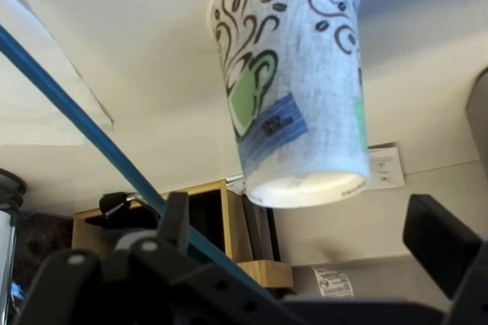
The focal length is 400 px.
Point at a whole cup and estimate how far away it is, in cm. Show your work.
Location: (293, 85)
Edges: (225, 88), (361, 81)
Size in pixels = √((361 − 225)² + (88 − 81)²) = 136 px
Physical size ≈ 7.3 cm
Distance from the camera = focal length × physical size / size in pixels = 400 × 7.3 / 136 = 21.5 cm
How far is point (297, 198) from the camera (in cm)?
22.9
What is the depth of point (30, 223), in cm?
58.9
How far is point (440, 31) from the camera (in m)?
0.28
